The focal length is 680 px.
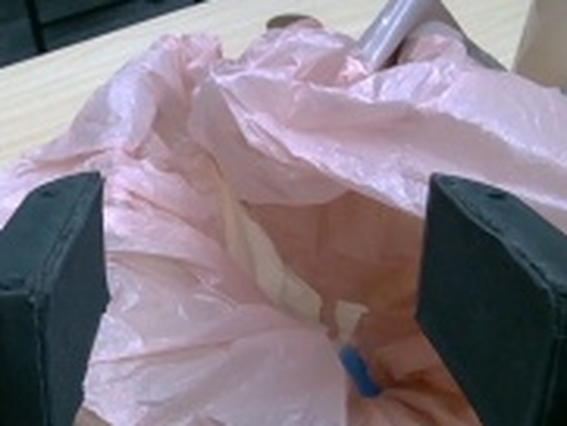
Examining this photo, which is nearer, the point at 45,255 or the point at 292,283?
the point at 45,255

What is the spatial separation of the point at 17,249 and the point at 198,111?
0.082 m

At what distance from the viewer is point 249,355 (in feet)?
0.621

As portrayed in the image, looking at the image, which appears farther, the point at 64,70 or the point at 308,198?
the point at 64,70

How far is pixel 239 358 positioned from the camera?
188 millimetres

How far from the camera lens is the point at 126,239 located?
202 mm

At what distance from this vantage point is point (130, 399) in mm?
173

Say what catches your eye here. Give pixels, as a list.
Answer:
- bag [280,289]

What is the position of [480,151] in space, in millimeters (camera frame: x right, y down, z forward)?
(38, -12, 137)

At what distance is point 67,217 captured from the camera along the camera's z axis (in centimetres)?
9.1

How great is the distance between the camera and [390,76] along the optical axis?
14.1cm

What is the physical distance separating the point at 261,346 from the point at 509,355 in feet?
0.378

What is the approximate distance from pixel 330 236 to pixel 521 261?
13.7 cm

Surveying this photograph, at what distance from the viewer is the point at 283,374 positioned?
0.605 feet

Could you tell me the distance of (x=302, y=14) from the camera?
2.038 ft

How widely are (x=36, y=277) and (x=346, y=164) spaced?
78 mm

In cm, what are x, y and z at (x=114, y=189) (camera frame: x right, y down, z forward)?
(-5.5, -0.8, 21.5)
